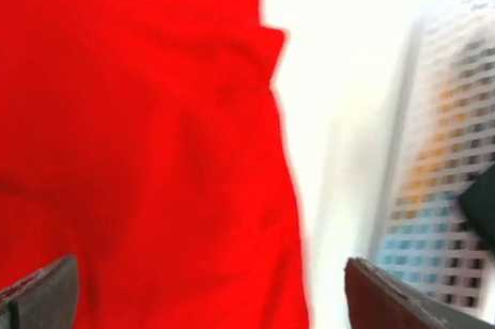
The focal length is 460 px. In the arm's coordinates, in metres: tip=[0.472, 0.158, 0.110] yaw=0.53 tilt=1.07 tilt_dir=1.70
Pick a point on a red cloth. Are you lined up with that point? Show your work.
Red cloth: pixel (25, 118)
Going straight down, the gripper lands at: (105, 256)
Offset right in the image ≈ -0.040 m
Offset up in the image ≈ 0.059 m
Image right, in the arm's axes = (cos(yaw), sin(yaw)) = (cos(0.53), sin(0.53)) = (0.863, 0.506)
Image up, in the arm's axes = (-sin(yaw), cos(yaw)) = (-0.506, 0.863)
Move = offset right × image right + offset up × image up = -0.040 × (0.863, 0.506) + 0.059 × (-0.506, 0.863) = (-0.064, 0.031) m
Goal = tip + move = (0.472, 0.158) + (-0.064, 0.031) = (0.408, 0.189) m
Distance to move = √((-0.064)² + 0.031²) = 0.071 m
Lined up (within 0.02 m)? 0.071 ≥ 0.02, so no
